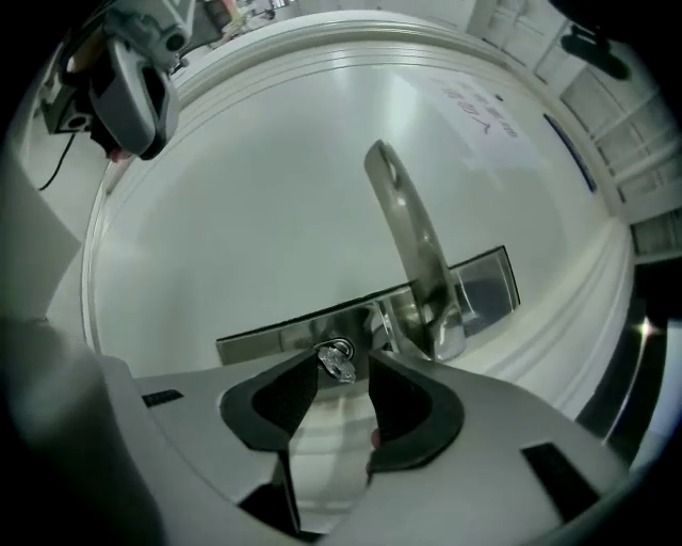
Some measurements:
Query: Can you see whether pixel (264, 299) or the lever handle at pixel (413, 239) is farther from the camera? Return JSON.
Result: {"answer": "pixel (264, 299)"}
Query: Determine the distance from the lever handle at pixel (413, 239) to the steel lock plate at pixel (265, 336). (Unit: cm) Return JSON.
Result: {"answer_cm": 15.1}
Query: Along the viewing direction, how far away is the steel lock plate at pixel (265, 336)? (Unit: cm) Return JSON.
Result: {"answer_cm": 14.1}
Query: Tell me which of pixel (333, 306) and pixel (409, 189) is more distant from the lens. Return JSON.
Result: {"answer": "pixel (333, 306)"}
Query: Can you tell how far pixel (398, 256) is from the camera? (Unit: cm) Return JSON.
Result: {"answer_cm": 14.7}
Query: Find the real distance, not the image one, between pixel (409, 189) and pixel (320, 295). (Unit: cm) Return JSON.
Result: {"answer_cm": 11.3}
